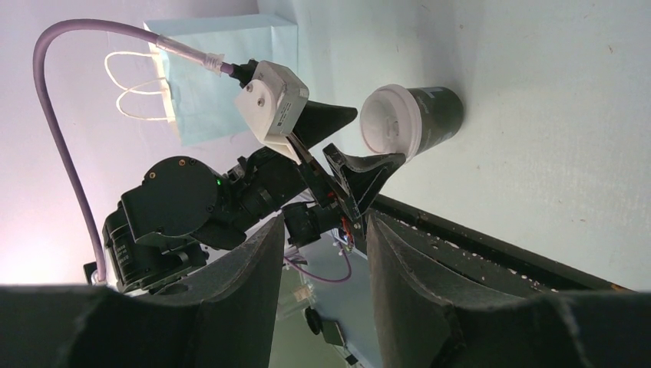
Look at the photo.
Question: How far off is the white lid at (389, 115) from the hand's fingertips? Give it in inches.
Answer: Roughly 9.2in.

